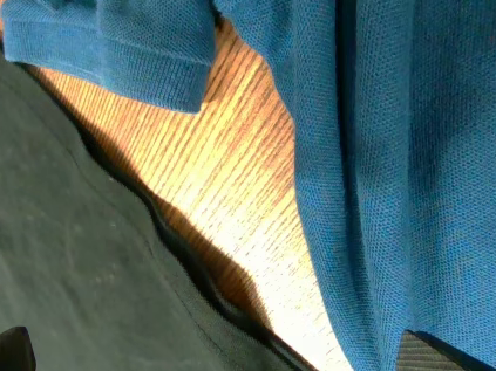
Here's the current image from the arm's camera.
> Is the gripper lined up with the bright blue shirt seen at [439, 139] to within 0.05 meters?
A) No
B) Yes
A)
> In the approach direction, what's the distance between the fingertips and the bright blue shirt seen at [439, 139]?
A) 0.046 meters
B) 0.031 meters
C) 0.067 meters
A)
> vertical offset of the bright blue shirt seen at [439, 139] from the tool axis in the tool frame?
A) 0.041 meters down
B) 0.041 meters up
B)
